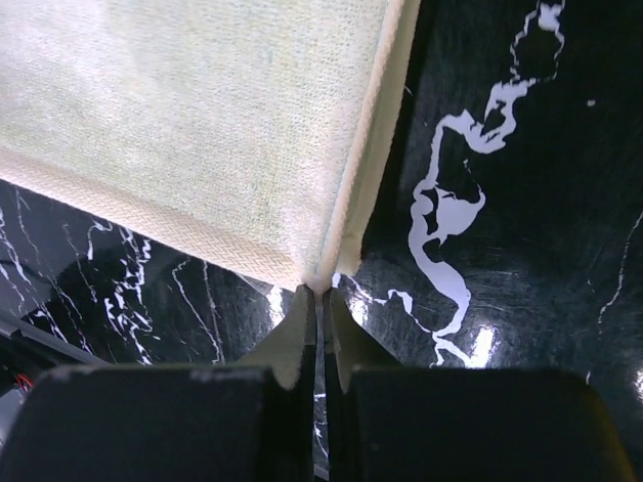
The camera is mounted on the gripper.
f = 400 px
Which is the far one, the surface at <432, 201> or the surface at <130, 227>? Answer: That's the surface at <130, 227>.
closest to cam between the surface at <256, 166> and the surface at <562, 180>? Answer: The closer one is the surface at <562, 180>.
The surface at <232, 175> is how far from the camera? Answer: I'd say 15.5 centimeters.
